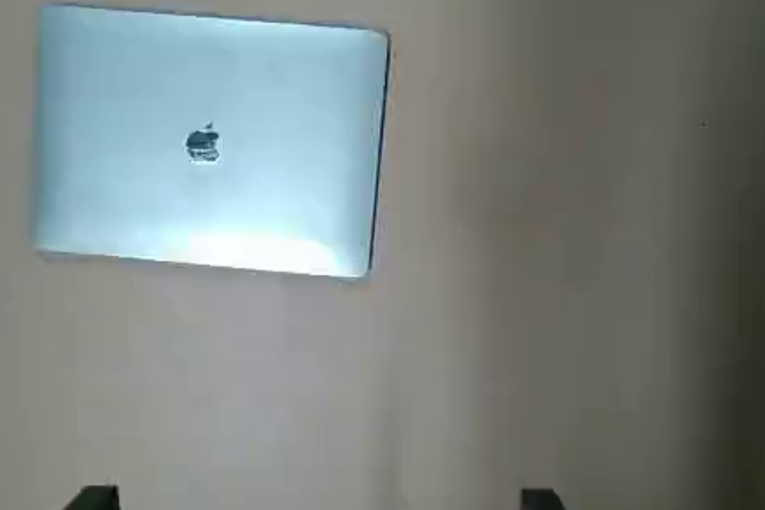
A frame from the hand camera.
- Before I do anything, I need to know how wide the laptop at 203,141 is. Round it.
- 21 cm
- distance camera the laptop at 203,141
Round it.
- 60 cm
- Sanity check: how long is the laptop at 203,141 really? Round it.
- 30 cm
